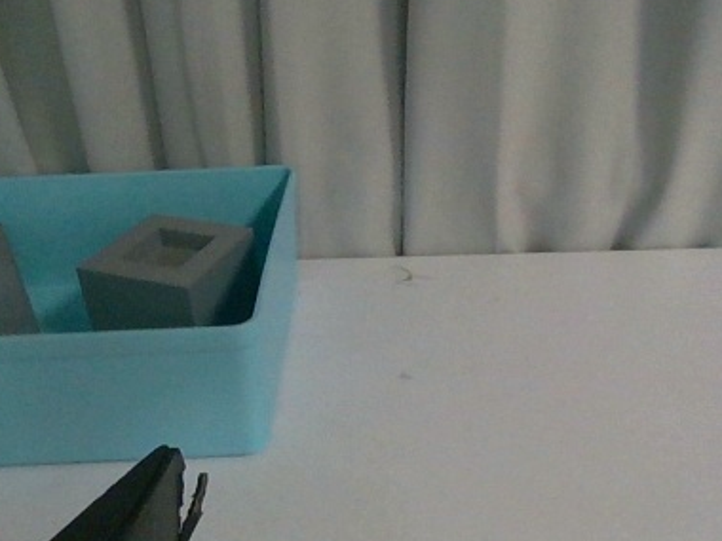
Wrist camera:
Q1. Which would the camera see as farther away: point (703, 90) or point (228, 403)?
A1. point (703, 90)

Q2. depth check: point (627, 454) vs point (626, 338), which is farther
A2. point (626, 338)

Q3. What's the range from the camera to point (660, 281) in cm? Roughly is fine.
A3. 63

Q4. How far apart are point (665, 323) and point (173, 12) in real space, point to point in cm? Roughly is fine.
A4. 44

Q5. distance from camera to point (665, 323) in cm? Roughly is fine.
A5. 58

